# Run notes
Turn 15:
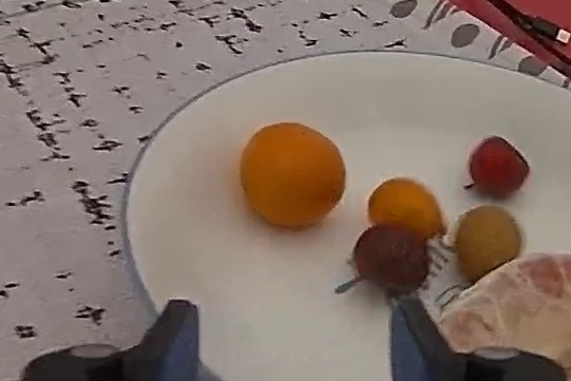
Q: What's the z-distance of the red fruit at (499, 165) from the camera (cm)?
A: 29.3 centimetres
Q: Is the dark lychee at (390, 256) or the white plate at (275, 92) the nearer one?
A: the dark lychee
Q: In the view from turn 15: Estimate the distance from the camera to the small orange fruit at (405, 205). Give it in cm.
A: 27.1 centimetres
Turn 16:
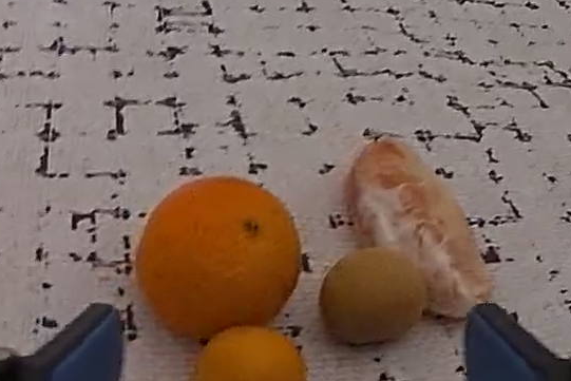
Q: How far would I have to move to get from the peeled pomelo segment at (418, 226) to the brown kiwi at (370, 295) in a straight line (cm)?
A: 3.1 centimetres
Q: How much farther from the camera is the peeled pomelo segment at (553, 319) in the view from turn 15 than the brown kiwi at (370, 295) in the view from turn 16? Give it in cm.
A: 3.4 centimetres
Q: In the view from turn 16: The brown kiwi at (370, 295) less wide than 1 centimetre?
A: no
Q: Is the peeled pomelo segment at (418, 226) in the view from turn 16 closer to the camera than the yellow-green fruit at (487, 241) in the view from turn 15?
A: yes
